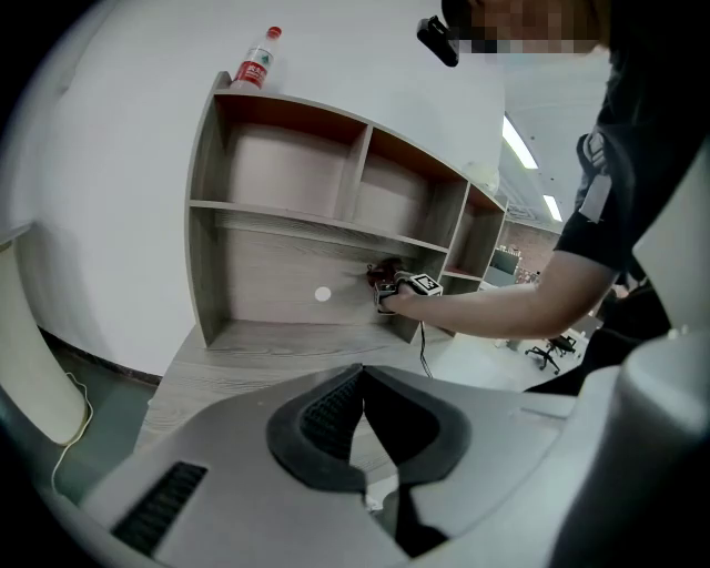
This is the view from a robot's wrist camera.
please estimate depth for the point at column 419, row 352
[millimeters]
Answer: Roughly 537 mm
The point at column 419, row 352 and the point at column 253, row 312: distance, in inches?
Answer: Roughly 22.2 in
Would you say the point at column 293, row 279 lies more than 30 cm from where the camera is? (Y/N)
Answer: Y
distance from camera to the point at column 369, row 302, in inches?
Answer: Roughly 23.5 in
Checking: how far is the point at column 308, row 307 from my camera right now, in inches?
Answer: Roughly 20.7 in
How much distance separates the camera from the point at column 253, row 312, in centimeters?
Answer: Roughly 46.6 cm
